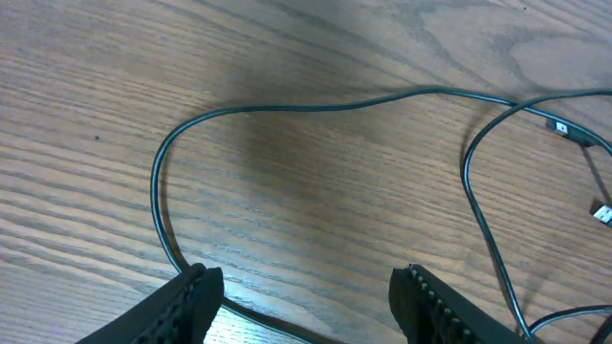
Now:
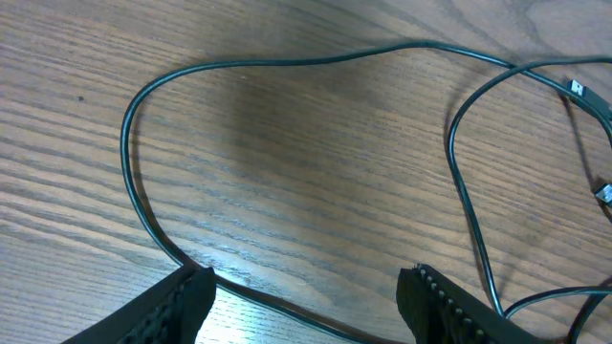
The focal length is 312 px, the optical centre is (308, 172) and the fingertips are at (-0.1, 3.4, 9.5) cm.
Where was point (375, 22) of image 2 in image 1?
[369, 63]
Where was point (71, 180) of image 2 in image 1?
[86, 213]
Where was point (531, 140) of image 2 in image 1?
[519, 170]
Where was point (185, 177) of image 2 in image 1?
[192, 210]
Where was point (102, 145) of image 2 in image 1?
[116, 181]
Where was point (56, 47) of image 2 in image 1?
[77, 92]
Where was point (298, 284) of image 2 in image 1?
[299, 311]
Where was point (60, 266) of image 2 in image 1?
[72, 296]
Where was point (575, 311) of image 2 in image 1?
[593, 330]
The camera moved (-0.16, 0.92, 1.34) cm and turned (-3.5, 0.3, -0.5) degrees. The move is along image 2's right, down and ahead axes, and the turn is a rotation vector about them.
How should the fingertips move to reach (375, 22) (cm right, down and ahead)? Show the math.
Same point in image 1: (369, 63)
Lens distortion: small
Corrected for the turn = (369, 63) rotated by (3.5, -0.3, 0.5) degrees = (370, 42)
Shift in y = 42 - 22 = 20 px
Pixels from centre = 42 - 172 = -130 px
Depth = (focal length * move down - pixels from centre * move ahead) / shift = (312 * 0.92 - (-130) * 1.34) / 20 = (287.04 - (-174.2)) / 20 = 461.24 / 20 = 23.1 cm
Right of the camera = (x - centre x) * depth / focal length = (375 - 308) * 23.1 / 312 = 5.0 cm
Down from the camera = (y - centre y) * depth / focal length = (22 - 172) * 23.1 / 312 = -11.1 cm
From the fingertips = (right, down, depth) - fingertips = (5.0, -11.1, 23.1) - (-0.1, 3.4, 9.5) = (5.1, -14.5, 13.6) cm
Between the fingers? no
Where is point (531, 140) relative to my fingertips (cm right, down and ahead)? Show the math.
Same point in image 1: (519, 170)
Lens distortion: small
Corrected for the turn = (519, 170) rotated by (3.5, -0.3, 0.5) degrees = (517, 153)
Shift in x = 517 - 531 = -14 px
Pixels from centre = 517 - 308 = 209 px
Depth = (focal length * move right - pixels from centre * move ahead) / shift = (312 * (-0.16) - 209 * 1.34) / (-14) = (-49.92 - 280.06) / (-14) = -329.98 / (-14) = 23.6 cm
Right of the camera ~ 17.1 cm
Down from the camera ~ -2.4 cm
From the fingertips = (right, down, depth) - fingertips = (17.1, -2.4, 23.6) - (-0.1, 3.4, 9.5) = (17.2, -5.8, 14.1) cm
Between the fingers? no
